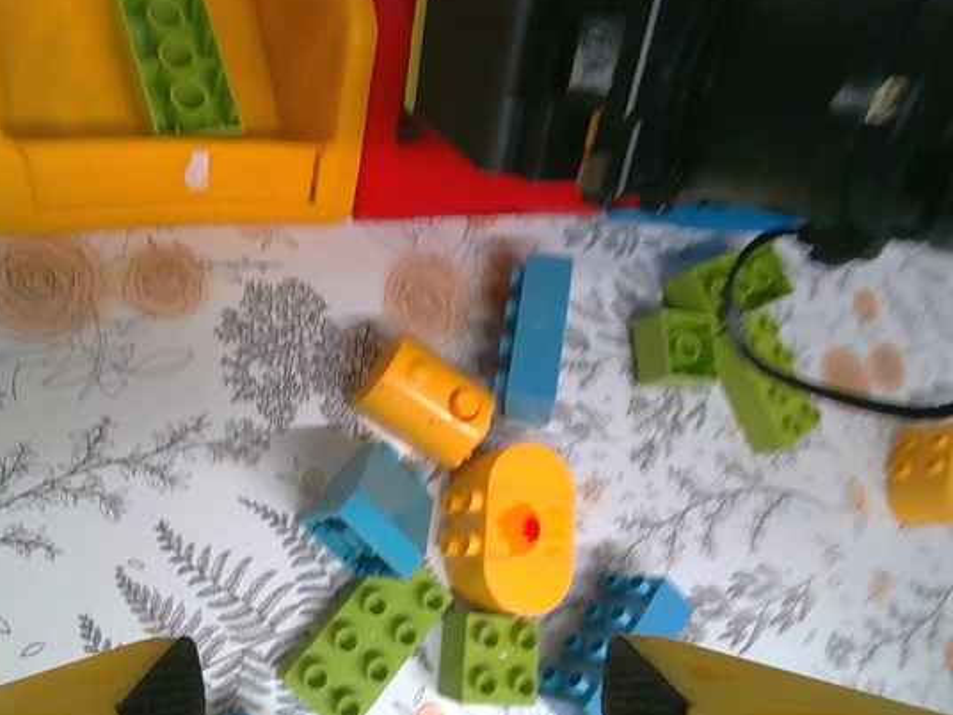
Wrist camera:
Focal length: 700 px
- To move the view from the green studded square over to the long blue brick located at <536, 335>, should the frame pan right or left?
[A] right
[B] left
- [A]
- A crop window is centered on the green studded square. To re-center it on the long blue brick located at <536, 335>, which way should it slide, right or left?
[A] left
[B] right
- [B]
